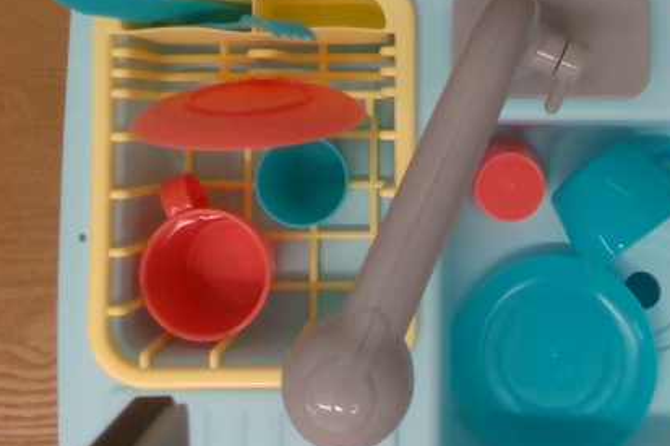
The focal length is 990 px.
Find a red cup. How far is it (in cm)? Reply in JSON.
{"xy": [208, 261], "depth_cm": 47.3}
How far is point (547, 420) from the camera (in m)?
0.476
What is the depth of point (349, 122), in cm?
40.8
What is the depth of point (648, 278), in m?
0.488
